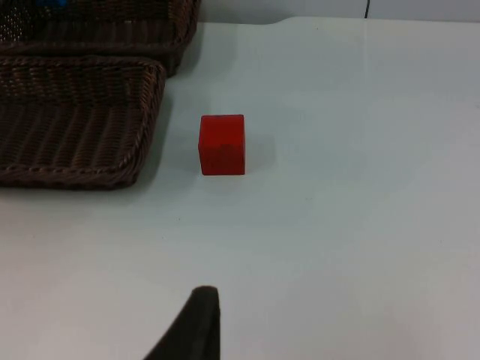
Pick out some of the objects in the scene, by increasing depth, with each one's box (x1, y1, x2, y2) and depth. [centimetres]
- red cube: [198, 115, 245, 176]; 48.2 cm
- brown wicker basket: [0, 56, 166, 189]; 56.6 cm
- brown wicker basket: [0, 0, 200, 76]; 68.6 cm

